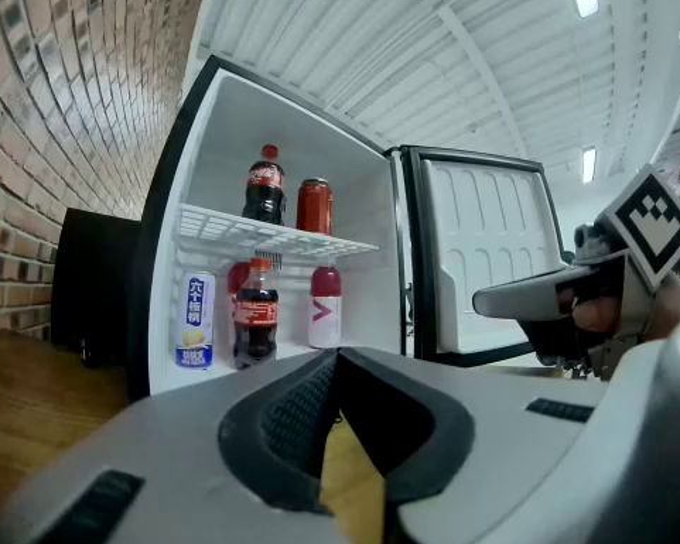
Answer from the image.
The distance from the camera to the drinks seen at (255, 311) comes out to 11 inches.
The estimated distance from point (462, 341) to the drinks seen at (255, 311) is 13 inches.
distance from point (518, 164) to point (324, 324) is roughly 23 inches
Taking depth into account, point (191, 365) and point (176, 170) are 9 inches apart.
Of point (518, 164) and point (176, 170), the lower depth value goes to point (176, 170).
A string stretched from point (318, 287) to point (314, 339) would measure 4 inches.
